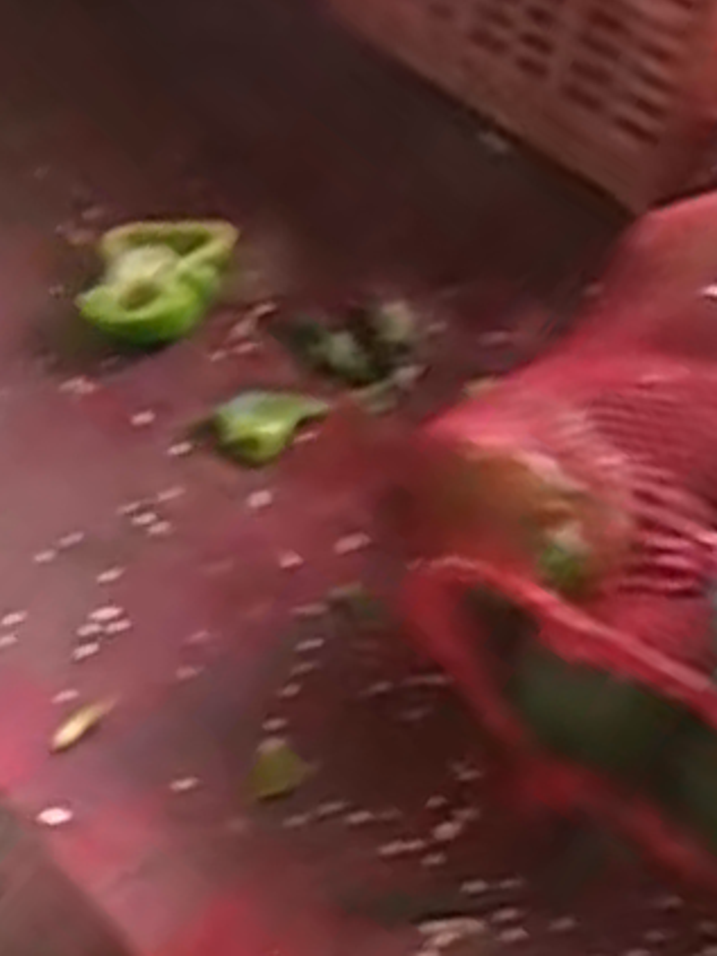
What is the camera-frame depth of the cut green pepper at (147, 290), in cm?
77.8
